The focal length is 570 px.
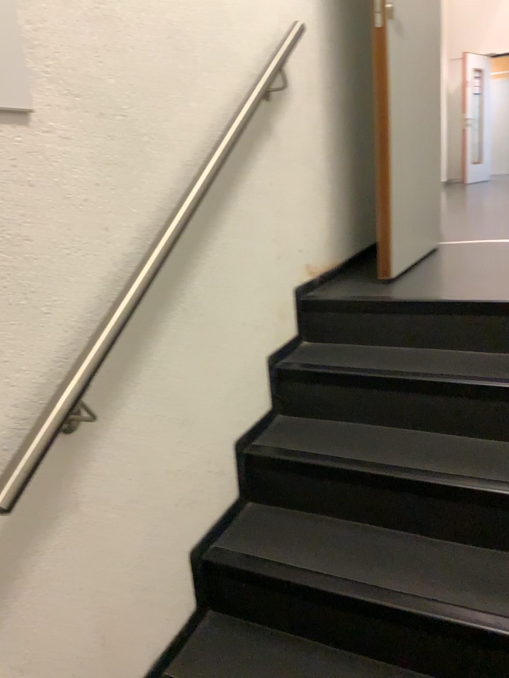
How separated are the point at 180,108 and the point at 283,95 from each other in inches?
24.7

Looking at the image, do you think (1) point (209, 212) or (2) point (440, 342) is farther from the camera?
(2) point (440, 342)

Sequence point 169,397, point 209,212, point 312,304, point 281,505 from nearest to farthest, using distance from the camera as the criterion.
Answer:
1. point 169,397
2. point 209,212
3. point 281,505
4. point 312,304

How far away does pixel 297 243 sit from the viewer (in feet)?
6.63

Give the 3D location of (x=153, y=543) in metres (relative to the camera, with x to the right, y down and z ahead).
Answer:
(-0.23, 0.50, 1.34)

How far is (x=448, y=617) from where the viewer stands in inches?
47.6

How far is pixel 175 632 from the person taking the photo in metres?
1.37

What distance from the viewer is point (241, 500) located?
5.50 ft

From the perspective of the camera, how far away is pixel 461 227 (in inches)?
145

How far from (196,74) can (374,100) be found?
0.88 metres

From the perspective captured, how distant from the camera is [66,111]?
100 cm

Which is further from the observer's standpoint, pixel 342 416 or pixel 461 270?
pixel 461 270

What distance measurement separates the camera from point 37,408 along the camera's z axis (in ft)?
3.14

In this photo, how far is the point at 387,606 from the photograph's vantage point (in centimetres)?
127

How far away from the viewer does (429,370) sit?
171 centimetres

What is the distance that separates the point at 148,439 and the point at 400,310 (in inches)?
39.7

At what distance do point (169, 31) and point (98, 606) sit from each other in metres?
1.21

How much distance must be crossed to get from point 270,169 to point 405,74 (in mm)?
1025

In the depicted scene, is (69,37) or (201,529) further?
(201,529)

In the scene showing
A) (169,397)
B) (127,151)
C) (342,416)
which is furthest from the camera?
(342,416)

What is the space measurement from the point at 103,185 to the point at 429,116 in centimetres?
176

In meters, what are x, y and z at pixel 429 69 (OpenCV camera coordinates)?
(0.74, -1.10, 2.38)

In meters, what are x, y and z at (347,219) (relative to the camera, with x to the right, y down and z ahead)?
(0.39, -0.46, 2.33)
